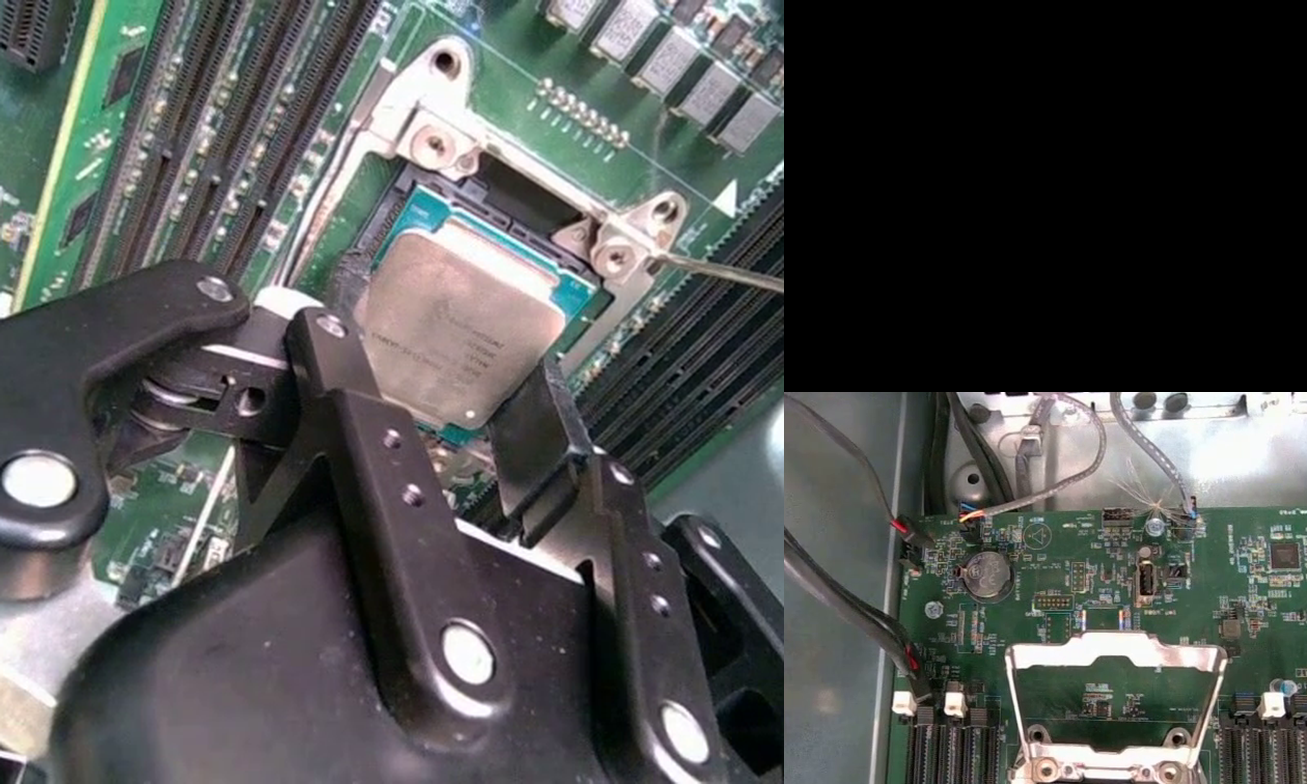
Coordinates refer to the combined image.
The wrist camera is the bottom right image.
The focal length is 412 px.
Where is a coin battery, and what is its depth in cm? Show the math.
Location: (986, 573)
Endpoints: (974, 555), (1006, 597)
Size in pixels = √((1006 − 974)² + (597 − 555)²) = 53 px
Actual size ≈ 2.2 cm
Distance from the camera = focal length × actual size ÷ size in pixels = 412 × 2.2 ÷ 53 = 17.1 cm
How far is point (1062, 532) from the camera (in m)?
0.178
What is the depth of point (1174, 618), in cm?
16.8
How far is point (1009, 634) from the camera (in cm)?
17.4
